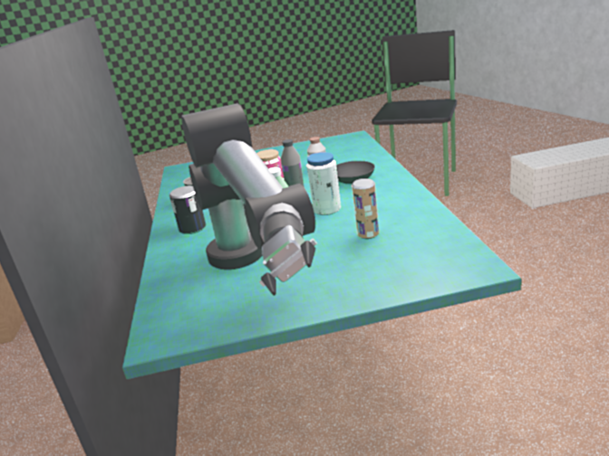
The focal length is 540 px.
- Checking: how far is the can at (365,208) from my camera right now?
- 1.23 metres
- Checking: how far is the jar at (323,183) from my camera right now?
- 1.37 metres
- Checking: how far is the bottle at (291,165) from my camera right now?
- 1.52 metres
- Checking: how far is point (305,245) from my camera right now?
- 0.85 metres
- Checking: how far is the bowl at (353,170) from my camera right now?
- 1.65 metres
